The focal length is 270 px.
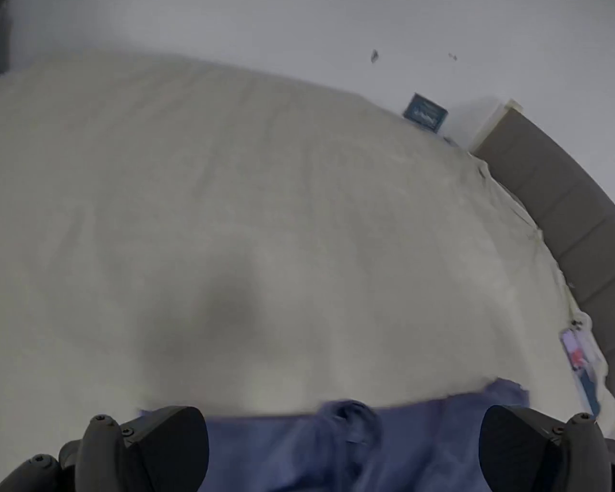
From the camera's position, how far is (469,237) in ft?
1.662

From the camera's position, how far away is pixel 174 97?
0.489 meters

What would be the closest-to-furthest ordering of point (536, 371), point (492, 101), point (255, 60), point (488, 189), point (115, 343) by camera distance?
point (115, 343) → point (536, 371) → point (488, 189) → point (255, 60) → point (492, 101)

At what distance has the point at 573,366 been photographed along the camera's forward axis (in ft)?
1.195

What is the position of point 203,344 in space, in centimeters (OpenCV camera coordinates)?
(-9.7, 8.6, 22.6)

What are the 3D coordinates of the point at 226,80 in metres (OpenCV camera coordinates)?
(-0.228, -0.445, 0.637)

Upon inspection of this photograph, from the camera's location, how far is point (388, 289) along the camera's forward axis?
0.342 metres

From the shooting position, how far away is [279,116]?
56.0 centimetres

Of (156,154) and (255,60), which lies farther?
(255,60)

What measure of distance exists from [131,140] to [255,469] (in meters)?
0.463

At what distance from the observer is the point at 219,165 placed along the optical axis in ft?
1.264

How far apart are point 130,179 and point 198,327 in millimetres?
228

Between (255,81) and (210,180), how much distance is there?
510 millimetres

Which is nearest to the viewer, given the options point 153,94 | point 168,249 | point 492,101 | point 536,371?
point 168,249

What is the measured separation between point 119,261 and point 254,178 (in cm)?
21.8

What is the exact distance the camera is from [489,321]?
37.0cm

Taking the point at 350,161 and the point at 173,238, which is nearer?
the point at 173,238

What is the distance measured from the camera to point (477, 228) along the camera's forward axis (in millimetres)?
544

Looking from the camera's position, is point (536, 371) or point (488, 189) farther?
point (488, 189)

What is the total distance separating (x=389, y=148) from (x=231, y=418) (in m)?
0.669

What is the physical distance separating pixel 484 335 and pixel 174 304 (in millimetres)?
426

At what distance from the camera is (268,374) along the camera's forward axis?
22.8 cm

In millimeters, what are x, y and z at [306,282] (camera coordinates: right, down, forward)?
(-2, 41, 306)
